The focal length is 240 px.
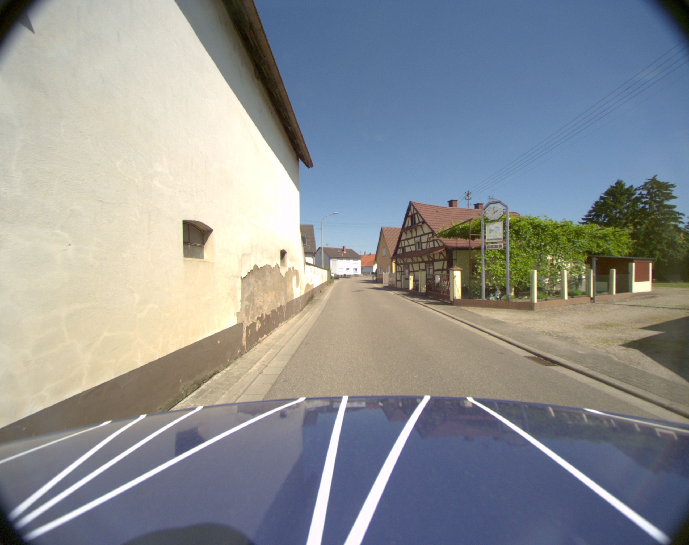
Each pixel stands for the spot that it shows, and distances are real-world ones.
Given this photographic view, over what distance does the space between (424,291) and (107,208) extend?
15.2 meters

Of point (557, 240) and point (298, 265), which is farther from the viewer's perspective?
point (557, 240)

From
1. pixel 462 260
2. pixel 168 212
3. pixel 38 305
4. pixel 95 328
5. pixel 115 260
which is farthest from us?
pixel 462 260

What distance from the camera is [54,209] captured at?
1.64 meters

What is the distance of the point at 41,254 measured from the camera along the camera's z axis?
1.57 metres

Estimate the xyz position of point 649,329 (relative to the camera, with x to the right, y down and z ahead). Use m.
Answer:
(8.15, 1.45, 6.49)

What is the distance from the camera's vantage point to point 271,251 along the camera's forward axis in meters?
5.87

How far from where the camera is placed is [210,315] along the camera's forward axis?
3400mm

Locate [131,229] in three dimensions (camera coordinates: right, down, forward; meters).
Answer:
(-1.95, -0.42, 2.21)

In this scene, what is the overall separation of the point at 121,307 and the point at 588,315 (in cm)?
1242

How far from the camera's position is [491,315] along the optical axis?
29.1ft

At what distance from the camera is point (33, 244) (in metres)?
1.53

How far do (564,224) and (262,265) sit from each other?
16.0 meters

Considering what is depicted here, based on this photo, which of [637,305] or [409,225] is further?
[409,225]

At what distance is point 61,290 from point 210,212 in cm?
199

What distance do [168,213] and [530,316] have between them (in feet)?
34.3

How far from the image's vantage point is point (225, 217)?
3.85 metres

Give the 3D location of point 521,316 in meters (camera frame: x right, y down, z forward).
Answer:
(6.13, 1.45, 8.44)

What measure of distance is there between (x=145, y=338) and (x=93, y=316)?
55cm

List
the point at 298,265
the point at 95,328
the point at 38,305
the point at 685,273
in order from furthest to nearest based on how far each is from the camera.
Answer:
the point at 685,273
the point at 298,265
the point at 95,328
the point at 38,305

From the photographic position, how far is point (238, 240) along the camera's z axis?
4.26m

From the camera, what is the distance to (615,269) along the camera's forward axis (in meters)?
13.0

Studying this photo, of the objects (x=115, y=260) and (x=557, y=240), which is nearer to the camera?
(x=115, y=260)
